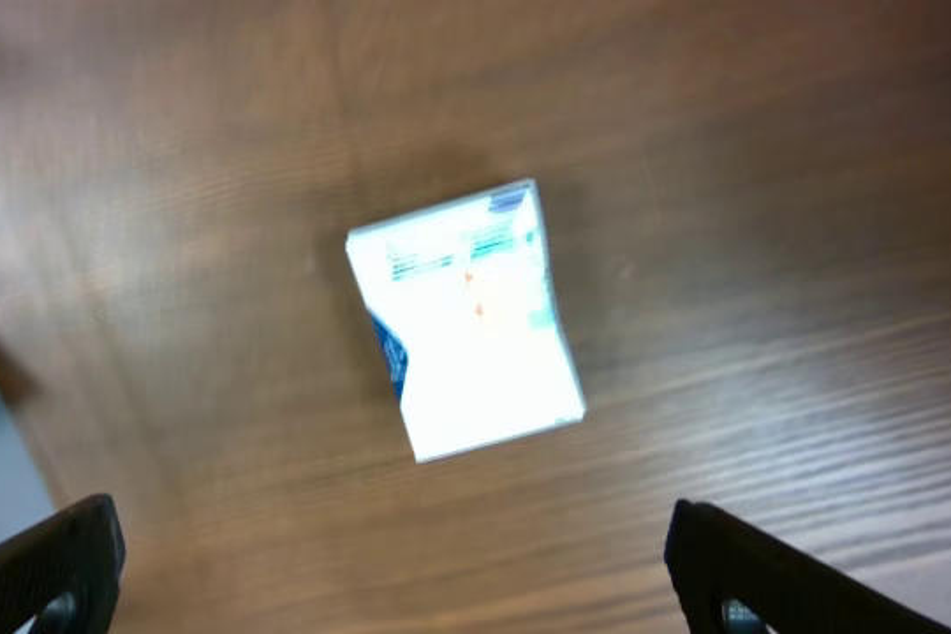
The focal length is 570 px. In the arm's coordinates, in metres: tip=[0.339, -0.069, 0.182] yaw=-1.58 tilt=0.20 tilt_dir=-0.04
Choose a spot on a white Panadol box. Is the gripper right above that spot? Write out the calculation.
White Panadol box: pixel (451, 261)
Where the gripper would land: (408, 312)
Gap right in the image ≈ 0.019 m
Gap up in the image ≈ 0.022 m
Image right, in the arm's axes = (cos(yaw), sin(yaw)) = (cos(-1.58), sin(-1.58)) = (-0.009, -1.000)
Image up, in the arm's axes = (-sin(yaw), cos(yaw)) = (1.000, -0.009)
Move = gap right · image right + gap up · image up = 0.019 · (-0.009, -1.000) + 0.022 · (1.000, -0.009) = (0.022, -0.019) m
New position = tip + move = (0.339, -0.069) + (0.022, -0.019) = (0.361, -0.088) m
Distance to move = √(0.022² + (-0.019)²) = 0.029 m
Lined up (within 0.02 m)? 0.029 ≥ 0.02, so no
